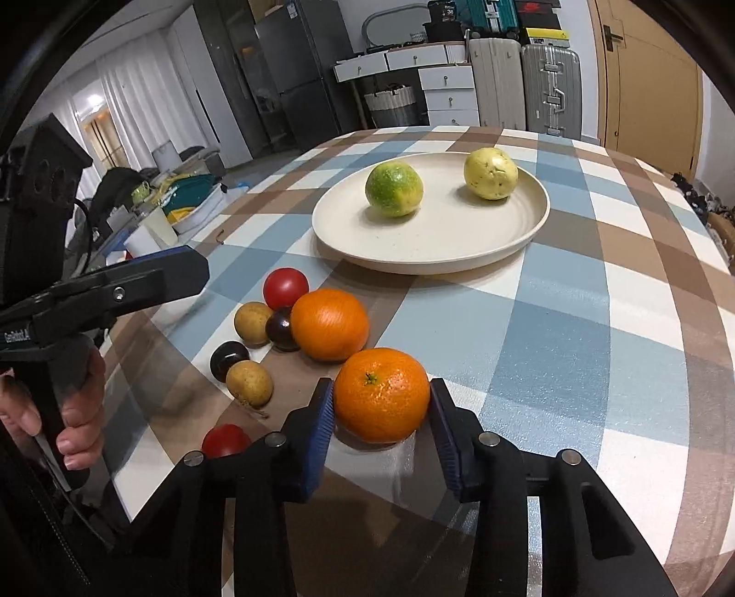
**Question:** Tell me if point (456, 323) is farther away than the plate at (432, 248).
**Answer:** No.

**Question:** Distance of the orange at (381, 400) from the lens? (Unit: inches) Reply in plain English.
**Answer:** The depth of the orange at (381, 400) is 4.0 in.

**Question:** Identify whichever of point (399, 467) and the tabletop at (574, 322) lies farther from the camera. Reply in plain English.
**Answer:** Comparing point (399, 467) with the tabletop at (574, 322), the object at greater depth is the tabletop at (574, 322).

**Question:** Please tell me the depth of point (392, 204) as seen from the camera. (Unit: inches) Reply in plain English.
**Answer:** Point (392, 204) appears at a camera distance of 8.2 in.

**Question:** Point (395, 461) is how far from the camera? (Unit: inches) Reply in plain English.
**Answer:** The camera sees point (395, 461) at a depth of 4.5 in.

